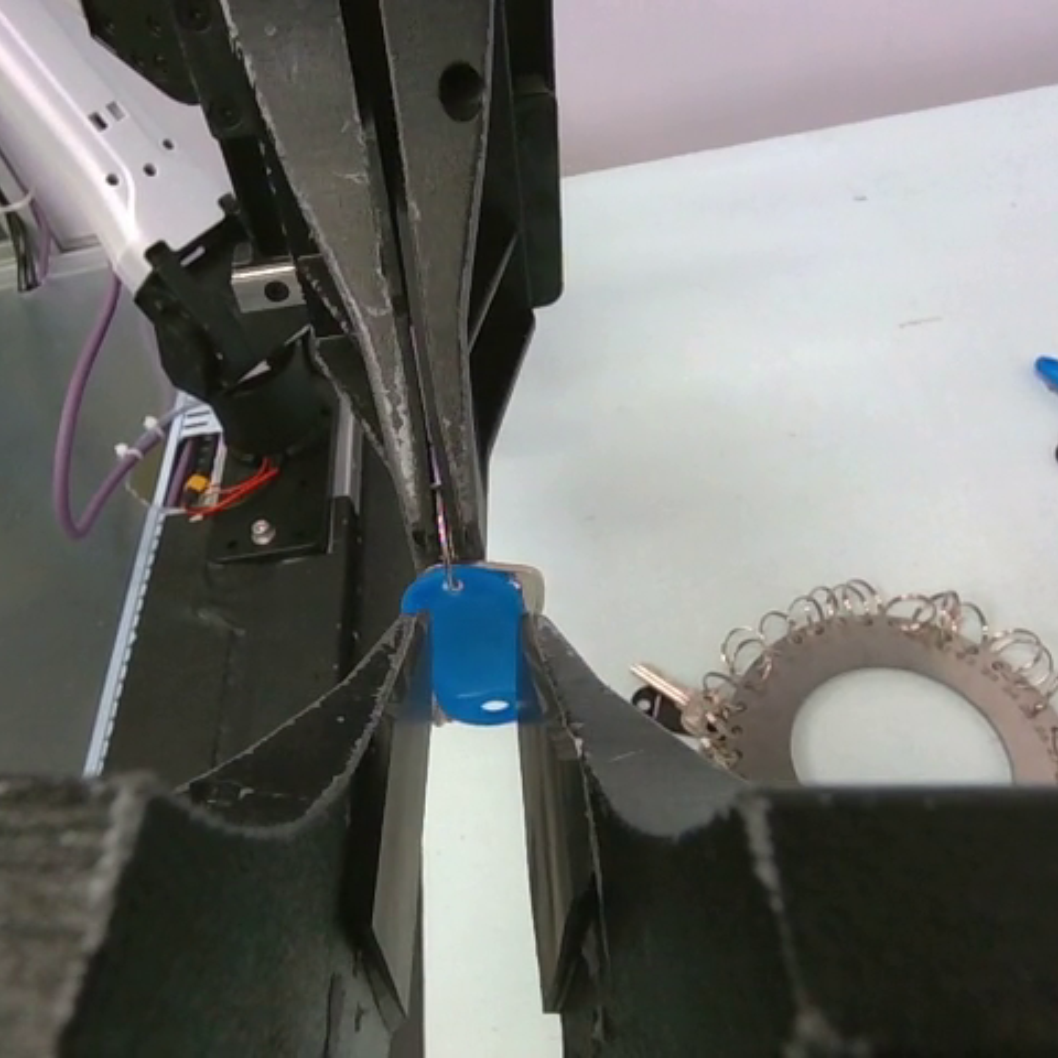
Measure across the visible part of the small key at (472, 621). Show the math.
Actual size ≈ 2.7 cm
Endpoints: (472, 565), (472, 724)
Apparent size = 724 - 565 = 159 px
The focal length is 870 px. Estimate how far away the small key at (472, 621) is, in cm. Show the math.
Distance from the camera = focal length × actual size / apparent size = 870 × 2.7 / 159 = 14.8 cm
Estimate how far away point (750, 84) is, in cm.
69.3
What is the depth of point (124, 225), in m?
0.412
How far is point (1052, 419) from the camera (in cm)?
45.6
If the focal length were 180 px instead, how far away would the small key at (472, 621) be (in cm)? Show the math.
Distance from the camera = focal length × actual size / apparent size = 180 × 2.7 / 159 = 3.1 cm
